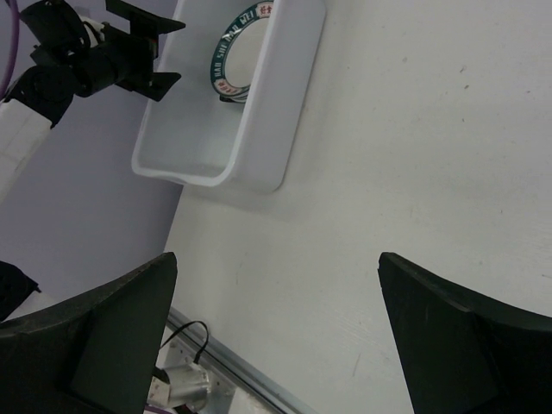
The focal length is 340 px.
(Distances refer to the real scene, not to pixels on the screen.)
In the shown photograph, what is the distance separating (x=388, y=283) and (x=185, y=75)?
0.699 meters

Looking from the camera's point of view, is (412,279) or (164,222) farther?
(164,222)

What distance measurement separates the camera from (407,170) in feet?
1.540

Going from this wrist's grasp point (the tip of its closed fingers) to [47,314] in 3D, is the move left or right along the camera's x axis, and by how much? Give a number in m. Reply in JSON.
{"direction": "left", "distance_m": 0.056}

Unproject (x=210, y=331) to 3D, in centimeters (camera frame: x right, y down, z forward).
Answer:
(-13.3, 23.3, 64.3)

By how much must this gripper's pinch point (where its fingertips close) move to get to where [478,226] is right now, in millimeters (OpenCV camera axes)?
(238, -3, 252)

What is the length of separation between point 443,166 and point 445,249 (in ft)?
0.358

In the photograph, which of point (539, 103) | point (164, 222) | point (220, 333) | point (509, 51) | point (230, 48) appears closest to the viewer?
point (539, 103)

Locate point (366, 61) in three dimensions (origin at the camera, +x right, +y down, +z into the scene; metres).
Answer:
(0.141, -0.240, 0.549)

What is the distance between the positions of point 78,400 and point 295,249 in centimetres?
48.9

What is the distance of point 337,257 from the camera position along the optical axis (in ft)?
1.671

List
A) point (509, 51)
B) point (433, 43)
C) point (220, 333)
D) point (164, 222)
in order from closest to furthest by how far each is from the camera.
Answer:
point (509, 51)
point (433, 43)
point (220, 333)
point (164, 222)

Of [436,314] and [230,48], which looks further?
[230,48]

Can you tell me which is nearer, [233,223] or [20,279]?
[20,279]

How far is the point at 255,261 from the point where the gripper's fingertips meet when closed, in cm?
46.8

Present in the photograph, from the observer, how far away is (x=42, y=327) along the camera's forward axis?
2.84 inches

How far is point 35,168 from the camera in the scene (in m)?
0.629

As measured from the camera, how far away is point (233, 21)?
0.688 metres

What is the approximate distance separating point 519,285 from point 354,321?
20.4cm

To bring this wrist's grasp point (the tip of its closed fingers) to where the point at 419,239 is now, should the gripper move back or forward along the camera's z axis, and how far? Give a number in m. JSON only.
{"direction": "forward", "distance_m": 0.291}

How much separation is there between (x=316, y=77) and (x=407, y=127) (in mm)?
212

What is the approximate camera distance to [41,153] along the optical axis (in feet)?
2.073

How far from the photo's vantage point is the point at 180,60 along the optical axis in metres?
0.703

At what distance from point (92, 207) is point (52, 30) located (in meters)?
0.374

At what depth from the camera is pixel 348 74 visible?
56.7 cm

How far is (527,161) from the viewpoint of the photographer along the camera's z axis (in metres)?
0.383

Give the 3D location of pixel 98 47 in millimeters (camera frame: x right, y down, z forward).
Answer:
(-260, -232, 480)
